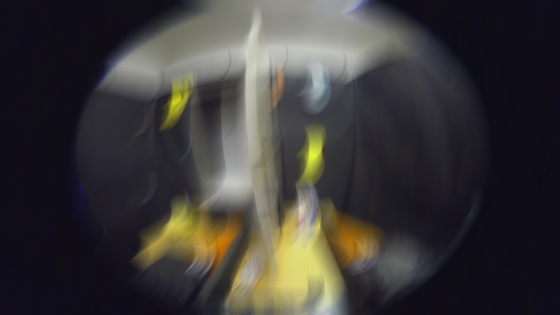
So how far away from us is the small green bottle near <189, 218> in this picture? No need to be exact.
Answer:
Roughly 661 mm
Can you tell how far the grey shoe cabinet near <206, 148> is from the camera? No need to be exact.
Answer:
Roughly 653 mm
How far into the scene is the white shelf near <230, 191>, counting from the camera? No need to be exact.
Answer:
Roughly 652 mm
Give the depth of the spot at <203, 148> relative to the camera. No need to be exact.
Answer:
Roughly 621 mm
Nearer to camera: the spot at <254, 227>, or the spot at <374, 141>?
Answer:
The spot at <254, 227>
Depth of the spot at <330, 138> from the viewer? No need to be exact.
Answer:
Roughly 1042 mm
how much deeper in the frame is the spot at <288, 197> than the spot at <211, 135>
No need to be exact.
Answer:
Roughly 382 mm
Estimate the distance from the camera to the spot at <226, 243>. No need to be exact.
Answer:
Roughly 95 mm
